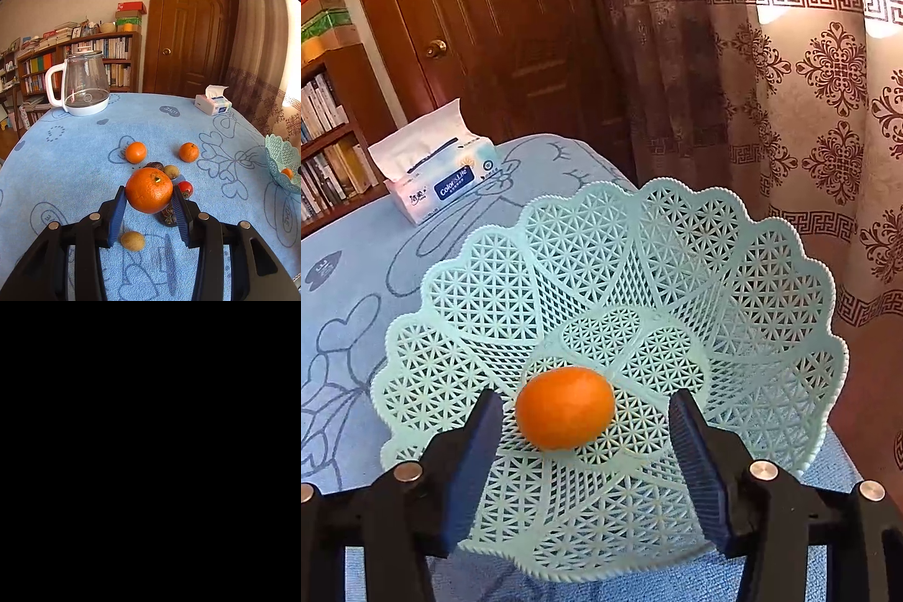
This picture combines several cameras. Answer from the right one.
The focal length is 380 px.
Prompt: How wide is the small orange at (565,408), so I know how far to open the claw?
Options: 2.4 cm | 0.7 cm | 4.4 cm | 1.3 cm
Response: 4.4 cm

Prompt: Check which of the small orange at (565,408) and the mint lattice basket at (711,280) is farther from the camera.
Options: the mint lattice basket | the small orange
Response: the mint lattice basket

Prompt: how far away is the small orange at (565,408) from the mint lattice basket at (711,280)
Options: 11.4 cm | 28.8 cm | 7.2 cm | 18.2 cm
Response: 11.4 cm

